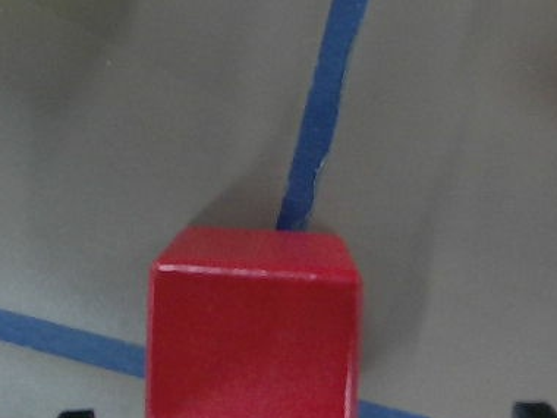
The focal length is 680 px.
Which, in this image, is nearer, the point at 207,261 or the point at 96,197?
the point at 207,261

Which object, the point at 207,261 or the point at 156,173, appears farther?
the point at 156,173

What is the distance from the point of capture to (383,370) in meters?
0.21

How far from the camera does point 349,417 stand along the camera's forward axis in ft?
0.52

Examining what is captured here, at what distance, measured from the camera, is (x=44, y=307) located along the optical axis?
0.21 m

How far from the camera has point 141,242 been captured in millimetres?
206

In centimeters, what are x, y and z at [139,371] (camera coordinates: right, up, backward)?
(-4.3, -5.0, -21.2)

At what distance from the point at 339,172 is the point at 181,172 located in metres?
0.05

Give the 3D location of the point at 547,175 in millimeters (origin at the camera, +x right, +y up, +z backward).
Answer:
(77, 10, -200)

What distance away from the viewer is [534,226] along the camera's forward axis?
20.2cm

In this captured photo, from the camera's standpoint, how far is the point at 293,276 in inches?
6.13

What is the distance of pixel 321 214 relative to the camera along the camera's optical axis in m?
0.20

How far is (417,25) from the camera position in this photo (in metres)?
0.20

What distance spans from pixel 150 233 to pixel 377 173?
0.230ft

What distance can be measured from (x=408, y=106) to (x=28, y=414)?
15.1 cm

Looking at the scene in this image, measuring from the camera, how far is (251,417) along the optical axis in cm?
15.9

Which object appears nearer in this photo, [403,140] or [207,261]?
[207,261]

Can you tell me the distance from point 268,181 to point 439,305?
0.06 m

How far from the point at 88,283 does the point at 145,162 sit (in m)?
0.04

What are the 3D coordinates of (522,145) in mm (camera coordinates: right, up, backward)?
(70, 18, -199)

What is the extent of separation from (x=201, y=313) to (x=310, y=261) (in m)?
0.03
